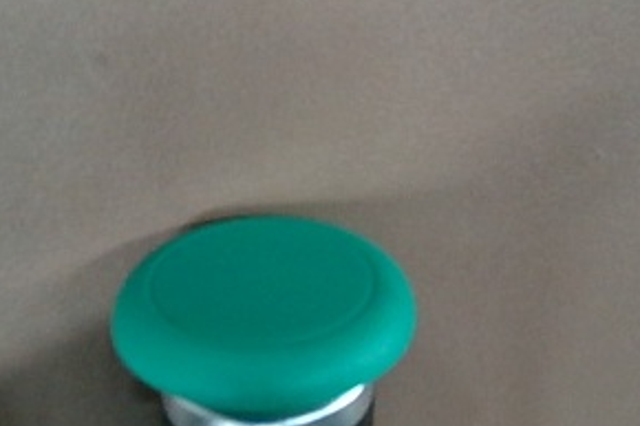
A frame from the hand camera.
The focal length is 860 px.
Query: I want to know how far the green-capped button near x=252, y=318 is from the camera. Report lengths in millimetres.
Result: Roughly 106 mm
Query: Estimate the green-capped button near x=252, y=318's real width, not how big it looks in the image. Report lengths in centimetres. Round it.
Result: Roughly 4 cm
